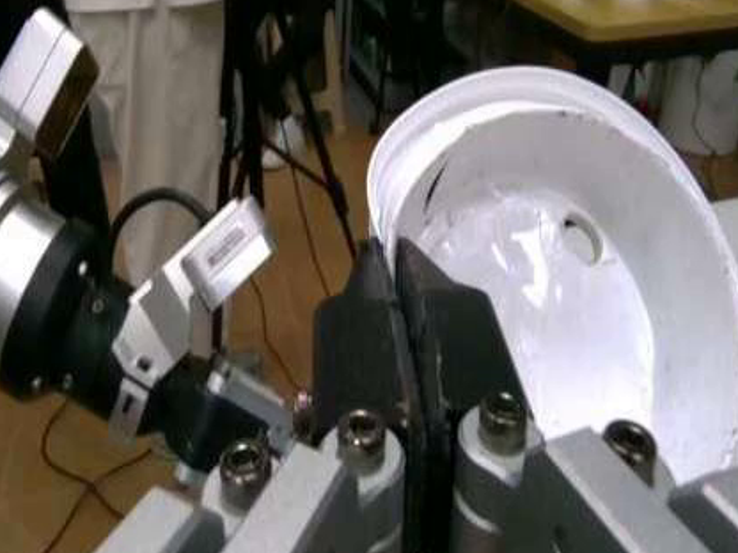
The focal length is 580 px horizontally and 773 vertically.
The spot at pixel [467, 34]: more than 20 feet from the lens or not? Answer yes or no.

No

How far from the camera would you say the spot at pixel [565, 16] is? Round it. Don't use digits.

Four feet

How far away does the spot at pixel [291, 366] sit from the point where this was shot? Round it. Don't use digits.

Five feet

Give the depth of the spot at pixel [62, 459] relative to the camera. Round it. Don't use digits.

Five feet

Would you say the spot at pixel [714, 9] sits under 7.2 feet away from the camera? Answer yes or no.

Yes

how far is it the spot at pixel [565, 16] to the spot at pixel [291, 366]
Round it. Don't use digits.

Three feet

Tell me the distance from the viewpoint to the spot at pixel [233, 48]. Round it. Don't use digits.

Four feet

